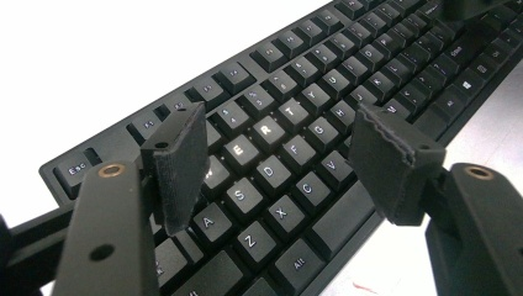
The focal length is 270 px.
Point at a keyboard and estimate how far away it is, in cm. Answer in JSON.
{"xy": [368, 52], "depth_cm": 17.8}
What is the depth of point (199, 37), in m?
0.197
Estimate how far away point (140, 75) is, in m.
0.175
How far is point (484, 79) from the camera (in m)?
0.182
